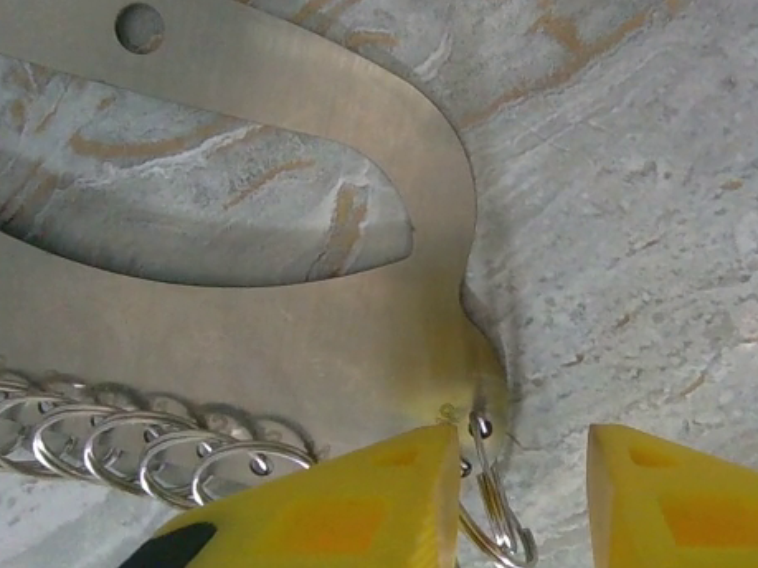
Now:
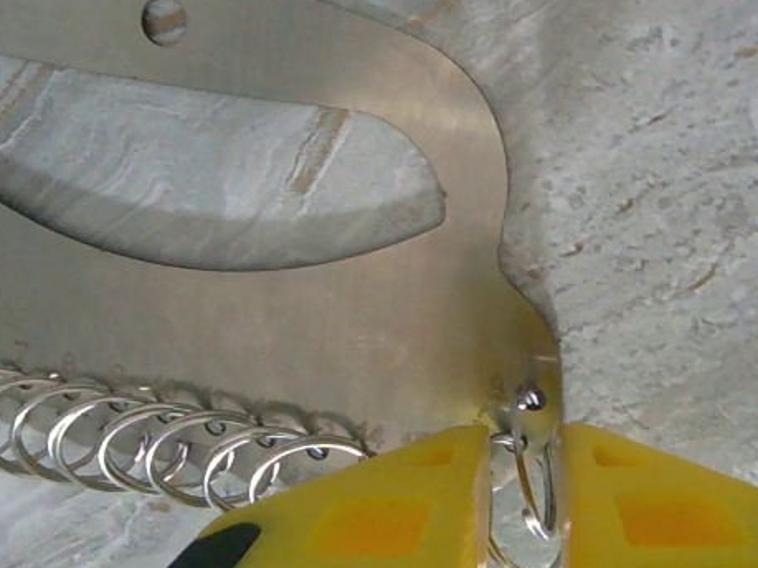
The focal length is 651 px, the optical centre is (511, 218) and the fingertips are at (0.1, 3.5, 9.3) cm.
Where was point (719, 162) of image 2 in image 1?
[708, 282]
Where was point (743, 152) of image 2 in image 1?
[730, 273]
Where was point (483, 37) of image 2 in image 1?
[489, 167]
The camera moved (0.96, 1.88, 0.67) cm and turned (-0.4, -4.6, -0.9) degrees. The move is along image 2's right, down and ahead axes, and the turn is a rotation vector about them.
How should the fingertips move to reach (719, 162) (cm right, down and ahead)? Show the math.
Same point in image 1: (708, 282)
Lens distortion: small
With the camera's turn undone = (708, 282) rotated by (0.4, 4.6, 0.9) degrees = (765, 283)
Shift in y = 283 - 162 = 121 px
Pixels from centre = 283 - 218 = 65 px
Depth = (focal length * move down - pixels from centre * move ahead) / shift = (651 * 1.88 - 65 * 0.67) / 121 = (1223.88 - 43.55) / 121 = 1180.33 / 121 = 9.8 cm
Right of the camera = (x - centre x) * depth / focal length = (719 - 511) * 9.8 / 651 = 3.1 cm
Down from the camera = (y - centre y) * depth / focal length = (162 - 218) * 9.8 / 651 = -0.8 cm
From the fingertips = (right, down, depth) - fingertips = (3.1, -0.8, 9.8) - (0.1, 3.5, 9.3) = (3.0, -4.3, 0.5) cm
Between the fingers? no
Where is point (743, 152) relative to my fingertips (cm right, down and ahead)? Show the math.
Same point in image 1: (730, 273)
Lens distortion: small
With the camera's turn undone = (730, 273) rotated by (0.4, 4.6, 0.9) degrees = (789, 274)
Shift in y = 274 - 152 = 122 px
Pixels from centre = 274 - 218 = 56 px
Depth = (focal length * move down - pixels from centre * move ahead) / shift = (651 * 1.88 - 56 * 0.67) / 122 = (1223.88 - 37.52) / 122 = 1186.36 / 122 = 9.7 cm
Right of the camera = (x - centre x) * depth / focal length = (743 - 511) * 9.7 / 651 = 3.5 cm
Down from the camera = (y - centre y) * depth / focal length = (152 - 218) * 9.7 / 651 = -1.0 cm
From the fingertips = (right, down, depth) - fingertips = (3.5, -1.0, 9.7) - (0.1, 3.5, 9.3) = (3.4, -4.5, 0.4) cm
Between the fingers? no
